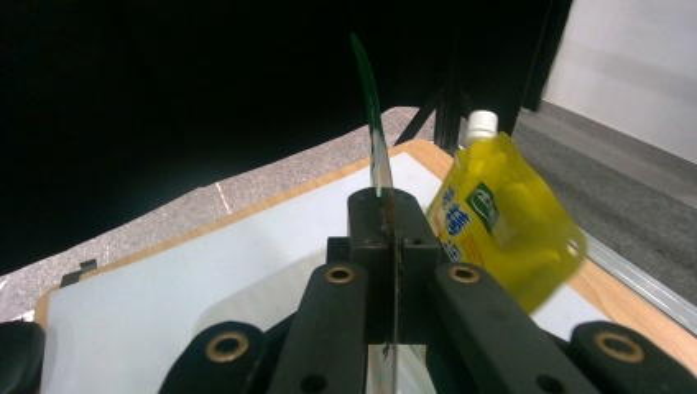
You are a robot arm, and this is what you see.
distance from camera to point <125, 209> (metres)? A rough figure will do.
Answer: Looks like 1.21 metres.
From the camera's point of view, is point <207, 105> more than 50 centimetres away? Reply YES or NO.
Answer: YES
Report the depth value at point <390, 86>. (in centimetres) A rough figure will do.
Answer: 147 centimetres.
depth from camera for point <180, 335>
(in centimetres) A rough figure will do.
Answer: Roughly 37 centimetres from the viewpoint.
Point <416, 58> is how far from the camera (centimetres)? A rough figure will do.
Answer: Point <416, 58> sits about 145 centimetres away.
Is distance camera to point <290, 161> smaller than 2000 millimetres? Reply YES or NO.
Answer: YES
